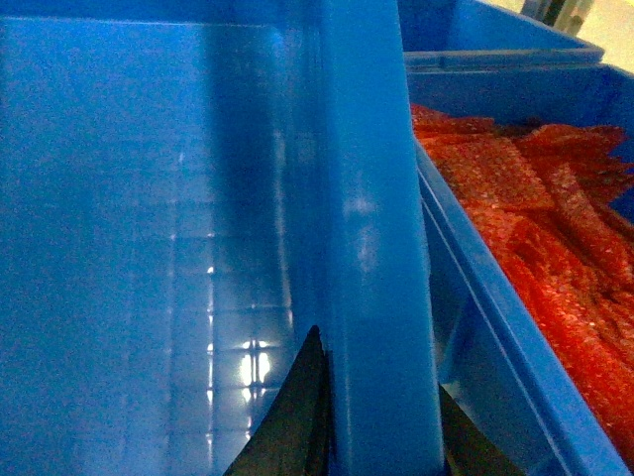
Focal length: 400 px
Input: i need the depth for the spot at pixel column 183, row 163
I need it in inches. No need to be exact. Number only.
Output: 10
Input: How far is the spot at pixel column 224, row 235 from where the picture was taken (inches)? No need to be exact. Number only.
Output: 9
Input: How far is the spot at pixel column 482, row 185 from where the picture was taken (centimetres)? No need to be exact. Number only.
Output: 43
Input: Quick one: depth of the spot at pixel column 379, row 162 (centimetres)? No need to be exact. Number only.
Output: 7
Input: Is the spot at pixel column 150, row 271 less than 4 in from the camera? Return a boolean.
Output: false
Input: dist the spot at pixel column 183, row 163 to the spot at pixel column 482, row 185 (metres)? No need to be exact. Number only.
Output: 0.32
